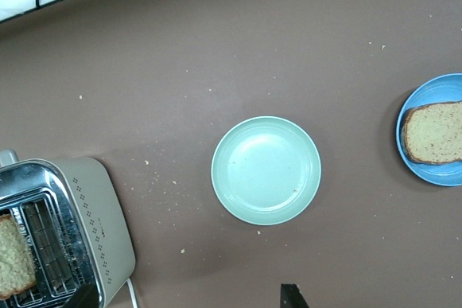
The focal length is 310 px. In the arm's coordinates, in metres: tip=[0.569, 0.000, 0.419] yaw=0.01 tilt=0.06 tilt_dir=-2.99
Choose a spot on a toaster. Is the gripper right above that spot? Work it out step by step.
Toaster: pixel (100, 234)
Going straight down, the gripper lands at: (218, 186)
Error right in the image ≈ -0.177 m
Error up in the image ≈ -0.056 m
Image right, in the arm's axes = (cos(yaw), sin(yaw)) = (cos(0.01), sin(0.01)) = (1.000, 0.010)
Image up, in the arm's axes = (-sin(yaw), cos(yaw)) = (-0.010, 1.000)
Move = error right * image right + error up * image up = -0.177 * (1.000, 0.010) + (-0.056) * (-0.010, 1.000) = (-0.176, -0.058) m
Goal = tip + move = (0.569, 0.000) + (-0.176, -0.058) = (0.393, -0.058) m
Distance to move = sqrt((-0.176)^2 + (-0.058)^2) = 0.185 m
Lined up (within 0.02 m)? 0.185 >= 0.02, so no
